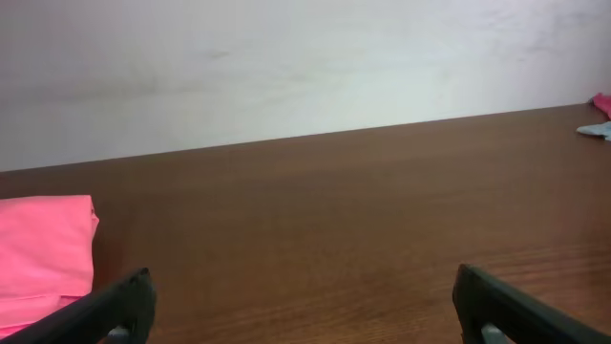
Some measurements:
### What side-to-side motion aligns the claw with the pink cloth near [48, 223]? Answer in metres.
left 0.271

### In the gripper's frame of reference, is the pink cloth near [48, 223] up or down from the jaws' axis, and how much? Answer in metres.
down 0.117

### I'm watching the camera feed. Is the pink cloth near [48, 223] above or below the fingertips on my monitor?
Above

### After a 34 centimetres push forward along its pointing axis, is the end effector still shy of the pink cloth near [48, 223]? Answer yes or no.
No

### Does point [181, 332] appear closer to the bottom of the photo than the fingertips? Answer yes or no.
Yes

